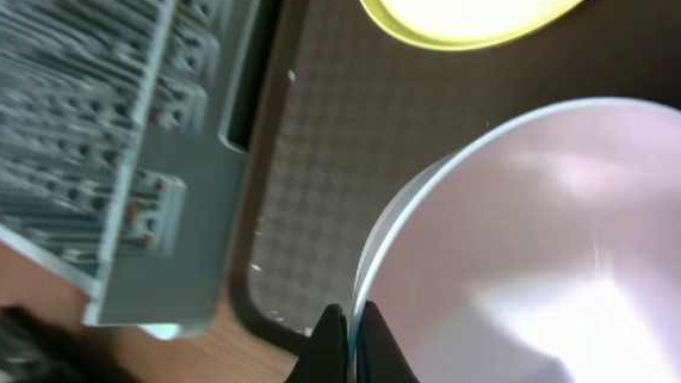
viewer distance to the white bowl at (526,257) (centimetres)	12.0
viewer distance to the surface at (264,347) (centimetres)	29.9
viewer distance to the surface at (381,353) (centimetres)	7.1
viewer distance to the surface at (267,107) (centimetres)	31.7
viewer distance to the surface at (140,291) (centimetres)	27.3
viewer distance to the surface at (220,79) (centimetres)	29.6
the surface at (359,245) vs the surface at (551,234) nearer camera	surface at (551,234)
